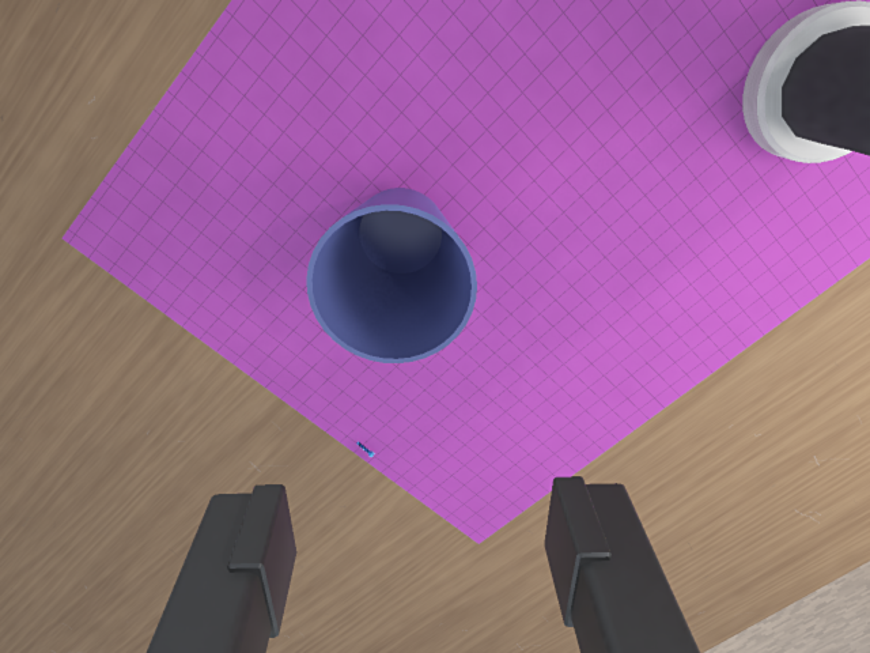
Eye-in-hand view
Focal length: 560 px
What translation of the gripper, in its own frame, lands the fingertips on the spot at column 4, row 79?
Left by 10.0 inches / up by 2.2 inches / forward by 12.0 inches.
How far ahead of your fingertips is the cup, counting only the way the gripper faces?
10.9 inches.
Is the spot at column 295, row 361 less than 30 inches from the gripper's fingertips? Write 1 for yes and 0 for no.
1
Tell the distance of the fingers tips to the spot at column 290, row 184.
12.2 inches.
